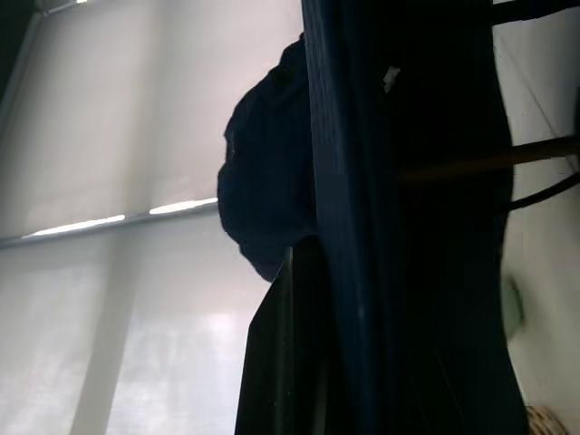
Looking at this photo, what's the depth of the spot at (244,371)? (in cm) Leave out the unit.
6.4
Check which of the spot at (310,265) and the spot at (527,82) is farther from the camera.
spot at (527,82)
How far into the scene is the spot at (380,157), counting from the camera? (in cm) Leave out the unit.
6.2
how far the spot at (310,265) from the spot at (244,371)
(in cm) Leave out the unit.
2.5
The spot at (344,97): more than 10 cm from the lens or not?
Nope
